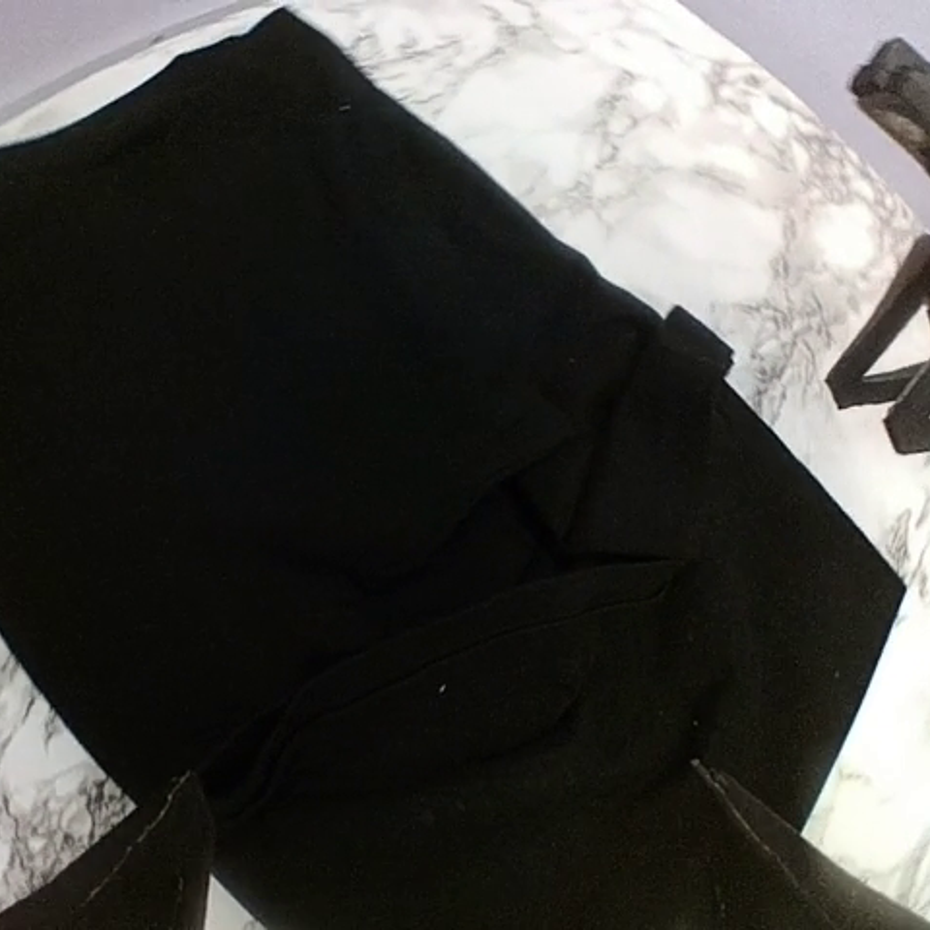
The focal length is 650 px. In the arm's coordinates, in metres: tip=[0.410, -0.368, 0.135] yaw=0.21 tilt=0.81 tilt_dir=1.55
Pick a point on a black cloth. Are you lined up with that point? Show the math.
Black cloth: at (340, 498)
Going straight down, the gripper lands at: (368, 764)
Offset right in the image: about -0.011 m
Offset up in the image: about 0.088 m
Image right, in the arm's axes = (cos(yaw), sin(yaw)) = (cos(0.21), sin(0.21)) = (0.978, 0.208)
Image up, in the arm's axes = (-sin(yaw), cos(yaw)) = (-0.208, 0.978)
Move = offset right * image right + offset up * image up = -0.011 * (0.978, 0.208) + 0.088 * (-0.208, 0.978) = (-0.029, 0.084) m
Goal = tip + move = (0.410, -0.368) + (-0.029, 0.084) = (0.381, -0.284) m
Distance to move = sqrt((-0.029)^2 + 0.084^2) = 0.089 m
Lined up (within 0.02 m)? 0.089 >= 0.02, so no
